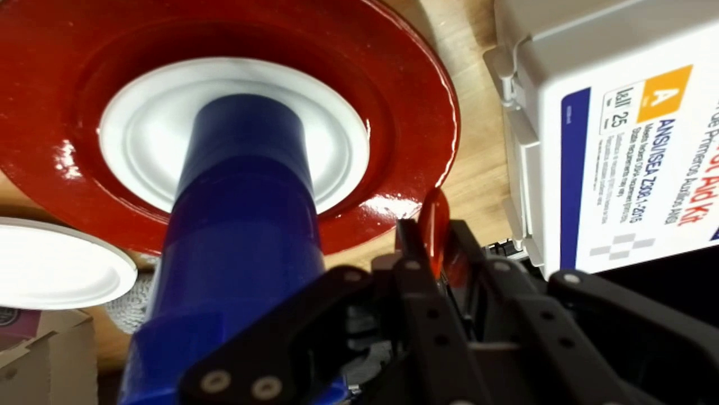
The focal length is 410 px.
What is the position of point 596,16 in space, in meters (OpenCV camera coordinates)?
(0.092, -0.072, 0.160)

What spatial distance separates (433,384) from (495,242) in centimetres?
36.6

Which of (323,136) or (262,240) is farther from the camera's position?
(323,136)

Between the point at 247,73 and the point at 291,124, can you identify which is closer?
the point at 247,73

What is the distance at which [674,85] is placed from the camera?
159 mm

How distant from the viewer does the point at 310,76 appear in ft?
0.662

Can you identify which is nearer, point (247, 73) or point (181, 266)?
point (181, 266)

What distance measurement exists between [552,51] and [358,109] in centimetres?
10.2

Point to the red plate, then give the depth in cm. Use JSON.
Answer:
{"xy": [407, 118], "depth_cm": 22.9}

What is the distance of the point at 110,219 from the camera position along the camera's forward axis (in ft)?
0.888

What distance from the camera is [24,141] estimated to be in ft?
0.675

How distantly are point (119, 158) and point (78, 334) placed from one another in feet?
0.968

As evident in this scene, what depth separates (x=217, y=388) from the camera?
0.261 feet

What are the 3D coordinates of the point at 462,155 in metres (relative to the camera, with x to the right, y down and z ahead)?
(0.073, -0.033, 0.293)

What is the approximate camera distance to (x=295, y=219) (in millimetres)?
189

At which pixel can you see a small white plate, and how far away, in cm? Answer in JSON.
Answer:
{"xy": [342, 148], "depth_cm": 25.2}

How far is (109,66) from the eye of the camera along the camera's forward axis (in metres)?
0.186

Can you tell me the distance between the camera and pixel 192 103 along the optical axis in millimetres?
217

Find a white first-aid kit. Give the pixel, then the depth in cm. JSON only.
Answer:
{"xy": [612, 174], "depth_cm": 20.4}

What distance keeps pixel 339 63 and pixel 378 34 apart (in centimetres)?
2.6
